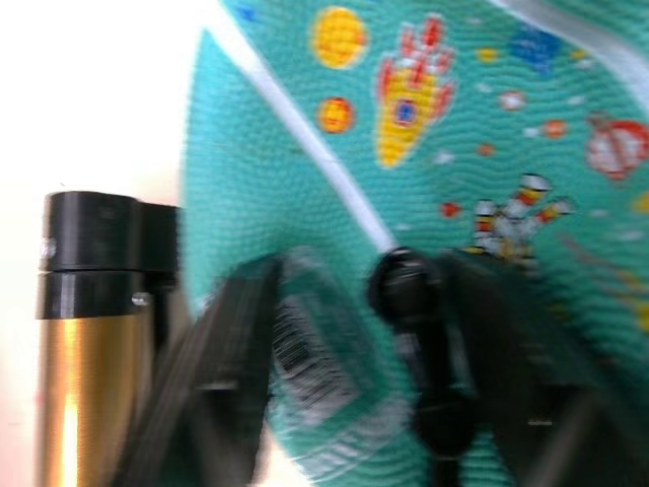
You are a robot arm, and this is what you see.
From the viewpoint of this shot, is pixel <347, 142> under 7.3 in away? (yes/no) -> yes
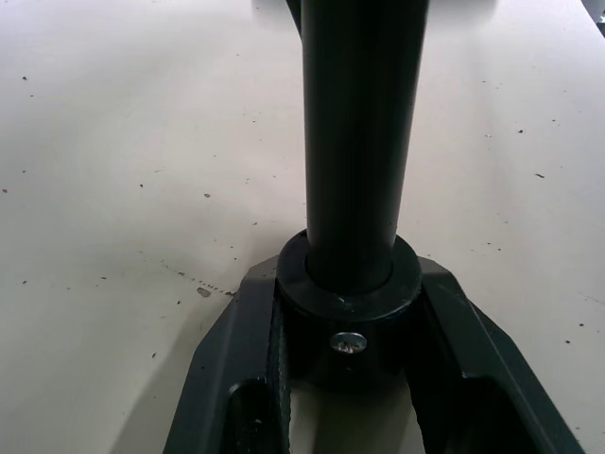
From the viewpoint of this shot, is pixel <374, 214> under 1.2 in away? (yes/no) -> no
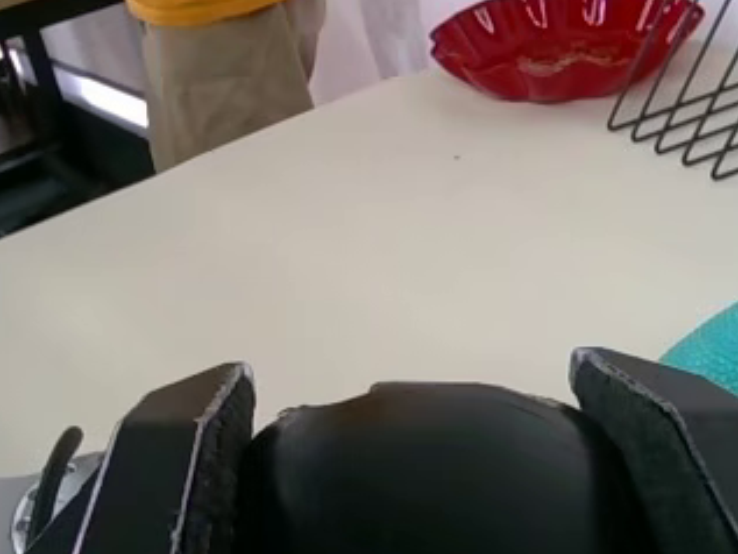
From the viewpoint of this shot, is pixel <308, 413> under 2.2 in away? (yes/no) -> no
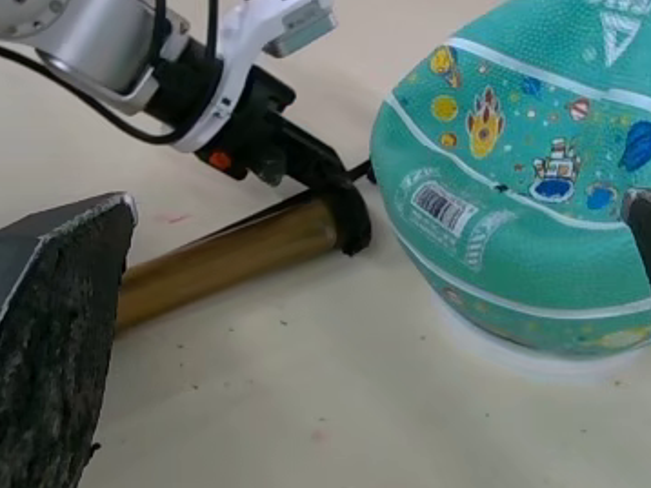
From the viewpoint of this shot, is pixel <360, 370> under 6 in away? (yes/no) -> no
